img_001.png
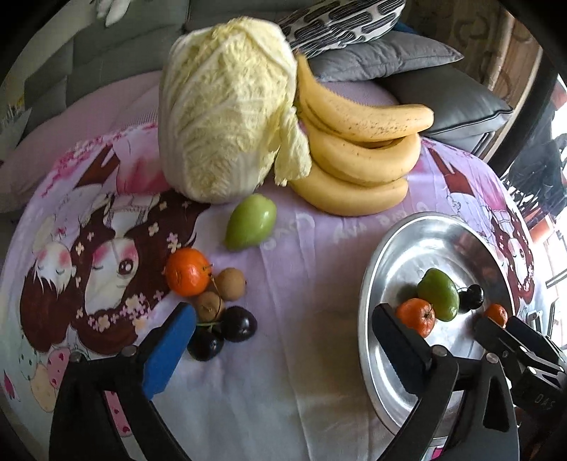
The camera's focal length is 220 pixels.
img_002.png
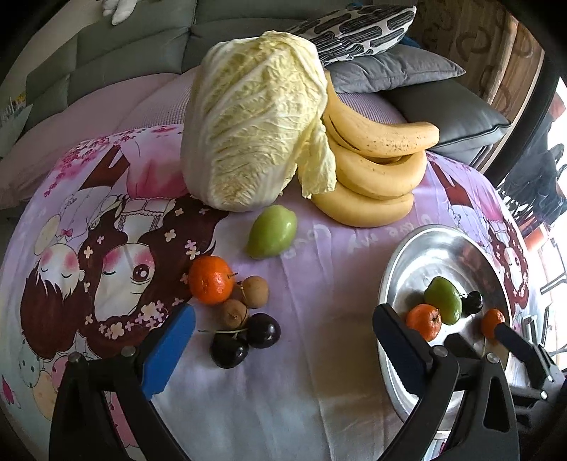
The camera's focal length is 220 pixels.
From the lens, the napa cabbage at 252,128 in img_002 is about 0.121 m away.
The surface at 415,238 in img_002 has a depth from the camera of 0.192 m.
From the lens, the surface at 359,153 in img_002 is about 0.194 m away.
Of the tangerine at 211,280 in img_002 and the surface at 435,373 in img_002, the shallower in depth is the surface at 435,373 in img_002.
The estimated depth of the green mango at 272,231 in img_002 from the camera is 0.184 m.
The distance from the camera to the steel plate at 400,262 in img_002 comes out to 0.186 m.
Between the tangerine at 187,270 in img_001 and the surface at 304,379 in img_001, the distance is 0.122 m.
